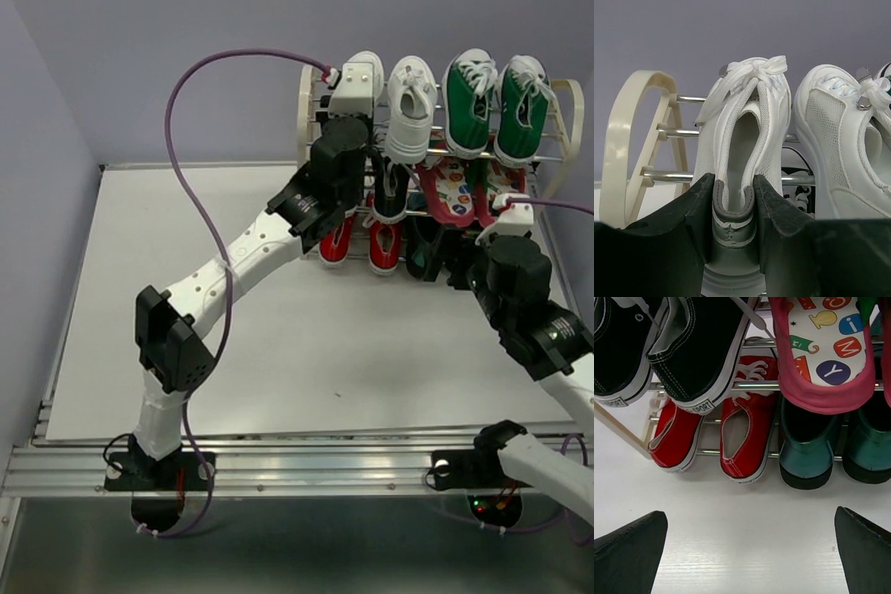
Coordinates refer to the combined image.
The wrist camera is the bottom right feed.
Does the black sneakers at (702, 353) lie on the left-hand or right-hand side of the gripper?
Left.
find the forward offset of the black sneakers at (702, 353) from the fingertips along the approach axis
Roughly 15.9 cm.
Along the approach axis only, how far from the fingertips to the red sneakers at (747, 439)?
Roughly 20.0 cm.
